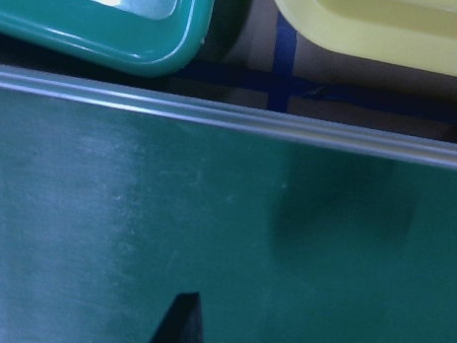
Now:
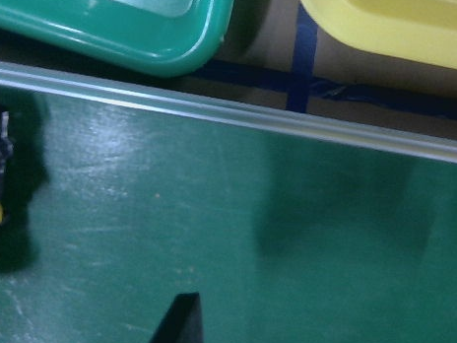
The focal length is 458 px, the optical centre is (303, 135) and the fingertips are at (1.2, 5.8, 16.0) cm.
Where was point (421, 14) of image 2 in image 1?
[394, 18]
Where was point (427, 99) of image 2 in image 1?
[404, 99]
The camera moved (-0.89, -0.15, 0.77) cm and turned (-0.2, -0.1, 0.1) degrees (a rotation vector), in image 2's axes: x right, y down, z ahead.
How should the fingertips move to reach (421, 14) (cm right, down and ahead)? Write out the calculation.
In image 1: (394, 18)
Lens distortion: small
Corrected for the turn = (394, 18) rotated by (0.2, 0.1, -0.1) degrees = (395, 16)
Shift in x = 395 - 421 = -26 px
Pixels from centre = 395 - 303 = 92 px
Depth = (focal length * move right - pixels from centre * move ahead) / shift = (458 * (-0.89) - 92 * 0.77) / (-26) = (-407.62 - 70.84) / (-26) = -478.46 / (-26) = 18.4 cm
Right of the camera = (x - centre x) * depth / focal length = (421 - 303) * 18.4 / 458 = 4.7 cm
Down from the camera = (y - centre y) * depth / focal length = (14 - 135) * 18.4 / 458 = -4.9 cm
Offset = (right, down, depth) - fingertips = (4.7, -4.9, 18.4) - (1.2, 5.8, 16.0) = (3.5, -10.7, 2.4) cm
Between the fingers? no
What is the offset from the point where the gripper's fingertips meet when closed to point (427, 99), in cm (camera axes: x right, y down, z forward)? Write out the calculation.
In image 1: (404, 99)
Lens distortion: small
Corrected for the turn = (404, 99) rotated by (0.2, 0.1, -0.1) degrees = (405, 97)
Shift in x = 405 - 427 = -22 px
Pixels from centre = 405 - 303 = 102 px
Depth = (focal length * move right - pixels from centre * move ahead) / shift = (458 * (-0.89) - 102 * 0.77) / (-22) = (-407.62 - 78.54) / (-22) = -486.16 / (-22) = 22.1 cm
Right of the camera = (x - centre x) * depth / focal length = (427 - 303) * 22.1 / 458 = 6.0 cm
Down from the camera = (y - centre y) * depth / focal length = (99 - 135) * 22.1 / 458 = -1.7 cm
Offset = (right, down, depth) - fingertips = (6.0, -1.7, 22.1) - (1.2, 5.8, 16.0) = (4.8, -7.5, 6.1) cm
Between the fingers? no
